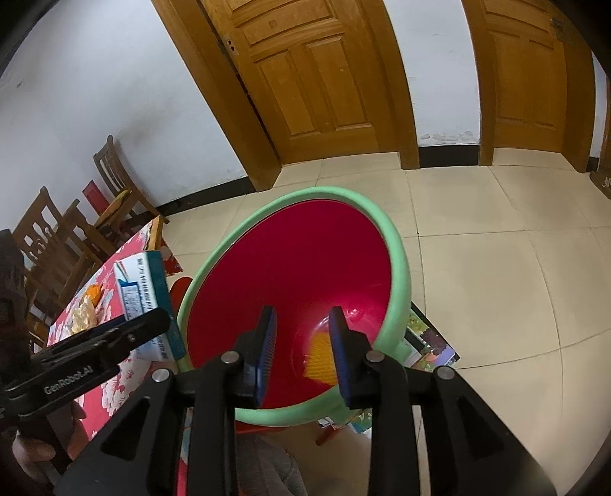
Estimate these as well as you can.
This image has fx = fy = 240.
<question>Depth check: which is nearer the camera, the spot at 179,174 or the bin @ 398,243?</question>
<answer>Of the spot at 179,174 and the bin @ 398,243, the one in front from the camera's view is the bin @ 398,243.</answer>
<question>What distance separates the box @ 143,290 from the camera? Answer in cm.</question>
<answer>Looking through the camera, the box @ 143,290 is about 15.0 cm away.</answer>
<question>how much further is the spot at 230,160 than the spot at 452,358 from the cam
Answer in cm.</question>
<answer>The spot at 230,160 is farther from the camera than the spot at 452,358 by 100.9 cm.</answer>
